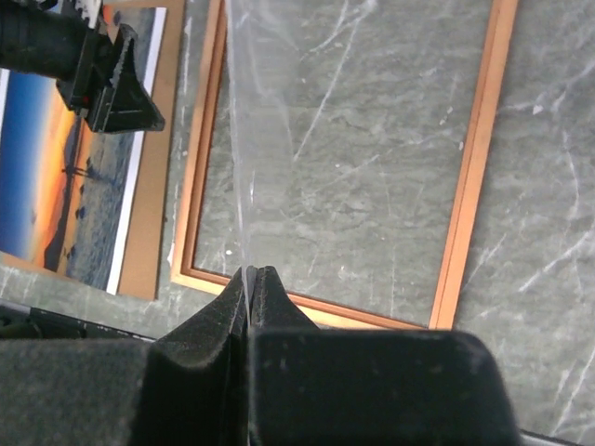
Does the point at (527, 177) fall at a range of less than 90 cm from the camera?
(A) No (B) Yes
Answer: B
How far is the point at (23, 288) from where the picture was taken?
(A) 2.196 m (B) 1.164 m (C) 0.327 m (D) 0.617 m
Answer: D
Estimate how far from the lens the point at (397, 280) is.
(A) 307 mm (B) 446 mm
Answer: B
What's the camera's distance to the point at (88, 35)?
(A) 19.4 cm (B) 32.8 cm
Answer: B
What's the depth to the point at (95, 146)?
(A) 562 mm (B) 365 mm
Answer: A
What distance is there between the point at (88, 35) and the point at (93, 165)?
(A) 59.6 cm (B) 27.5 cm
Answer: B
